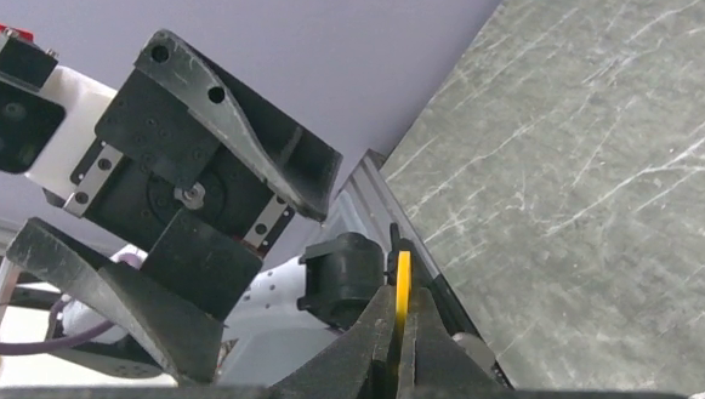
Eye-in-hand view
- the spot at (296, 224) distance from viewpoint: 839 millimeters
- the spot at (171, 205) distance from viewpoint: 286 millimeters
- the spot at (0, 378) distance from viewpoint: 2798 millimeters
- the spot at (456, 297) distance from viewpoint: 553 millimeters
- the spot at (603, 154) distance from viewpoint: 462 millimeters
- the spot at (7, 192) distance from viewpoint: 693 millimeters
